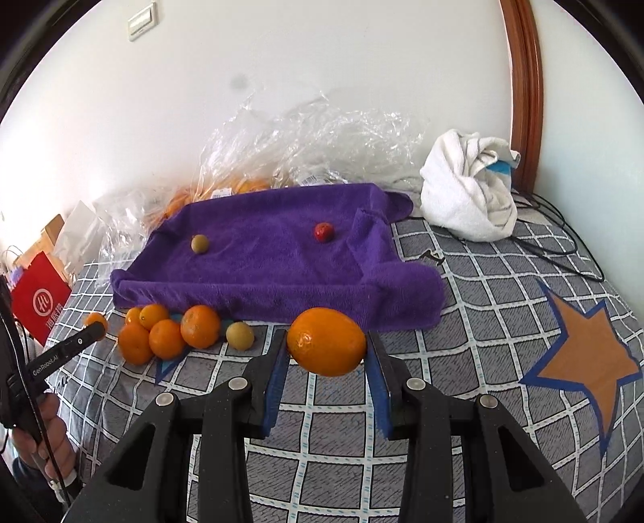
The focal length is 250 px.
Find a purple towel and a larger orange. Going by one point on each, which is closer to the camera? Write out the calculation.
Purple towel: at (265, 267), depth: about 27.3 cm
Larger orange: at (325, 340), depth: about 10.3 cm
Compare the depths: 10.3 < 27.3
Closer to the camera: larger orange
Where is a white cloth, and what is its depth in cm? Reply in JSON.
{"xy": [466, 198], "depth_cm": 23.3}
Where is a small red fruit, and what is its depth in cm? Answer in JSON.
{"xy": [323, 231], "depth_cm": 28.5}
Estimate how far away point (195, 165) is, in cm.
46.8
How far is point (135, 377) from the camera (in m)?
0.181
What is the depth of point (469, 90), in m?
0.336
